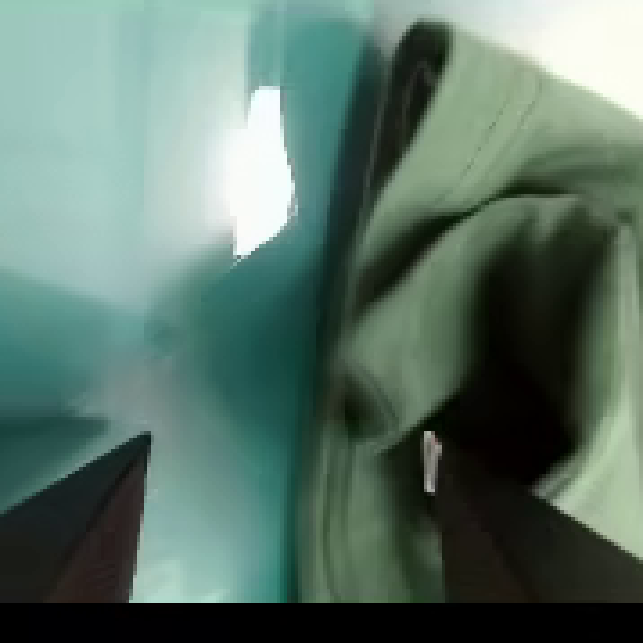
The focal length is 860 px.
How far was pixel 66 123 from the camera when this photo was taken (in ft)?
0.477

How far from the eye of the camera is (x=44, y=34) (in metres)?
0.140

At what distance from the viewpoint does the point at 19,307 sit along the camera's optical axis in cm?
14.6

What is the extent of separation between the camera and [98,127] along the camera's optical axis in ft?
0.488

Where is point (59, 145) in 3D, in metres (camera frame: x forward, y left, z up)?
(0.145, 0.045, 0.030)

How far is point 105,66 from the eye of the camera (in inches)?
5.81

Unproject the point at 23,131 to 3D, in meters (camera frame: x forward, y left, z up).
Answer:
(0.141, 0.049, 0.032)

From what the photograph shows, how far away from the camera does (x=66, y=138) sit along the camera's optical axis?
14.6 cm

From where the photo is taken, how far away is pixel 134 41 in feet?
0.492

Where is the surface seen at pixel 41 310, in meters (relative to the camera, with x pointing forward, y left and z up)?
(0.148, 0.049, 0.002)

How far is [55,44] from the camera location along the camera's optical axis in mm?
142

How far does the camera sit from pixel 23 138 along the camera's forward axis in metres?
0.141
